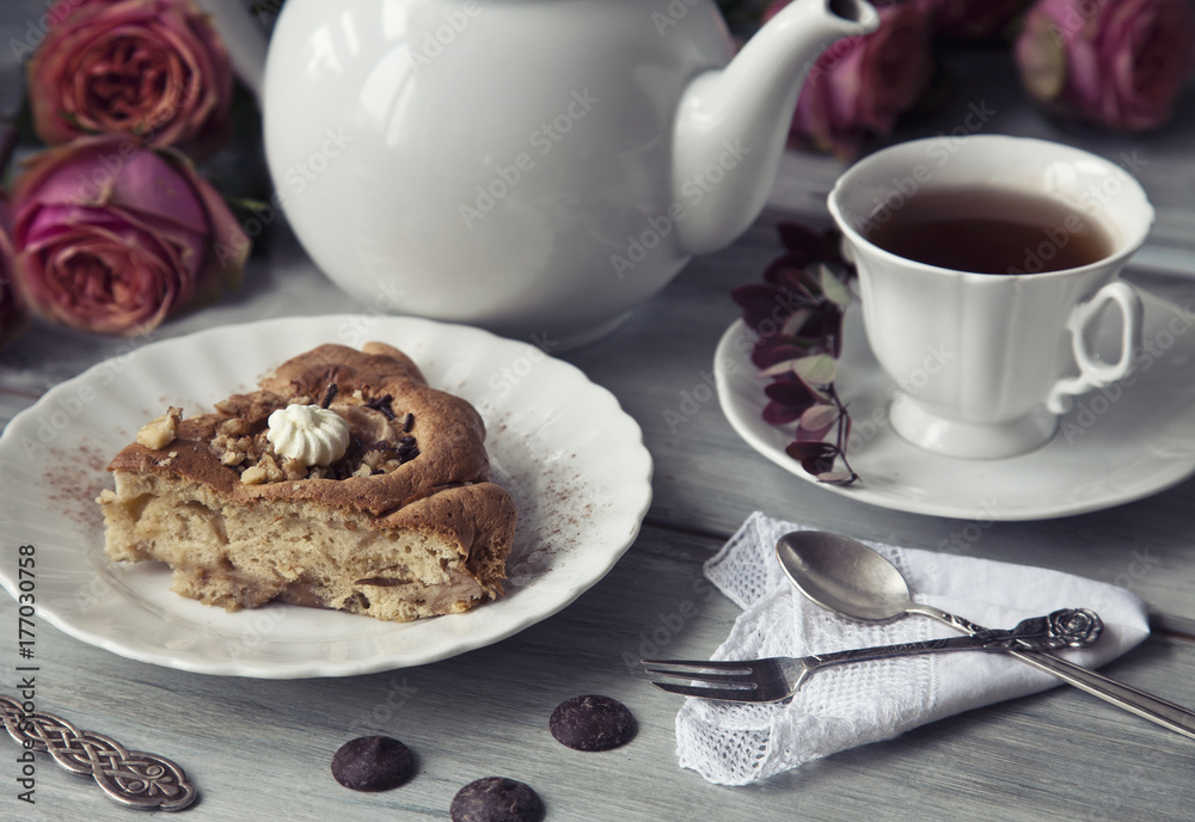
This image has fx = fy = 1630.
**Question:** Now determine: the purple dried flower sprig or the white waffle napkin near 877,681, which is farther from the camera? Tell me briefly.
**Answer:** The purple dried flower sprig is farther.

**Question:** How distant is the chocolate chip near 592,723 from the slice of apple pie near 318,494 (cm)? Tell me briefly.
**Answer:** Best guess: 10.1 centimeters.

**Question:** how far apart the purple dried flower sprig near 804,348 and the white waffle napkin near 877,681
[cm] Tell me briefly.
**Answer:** My estimate is 15.7 centimeters.

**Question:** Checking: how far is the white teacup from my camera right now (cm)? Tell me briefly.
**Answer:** The camera is 49.5 centimeters from the white teacup.

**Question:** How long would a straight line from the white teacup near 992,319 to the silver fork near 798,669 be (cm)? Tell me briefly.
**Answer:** I'd say 12.7 centimeters.

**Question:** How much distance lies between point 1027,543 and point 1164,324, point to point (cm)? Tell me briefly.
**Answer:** 12.3 centimeters or so.

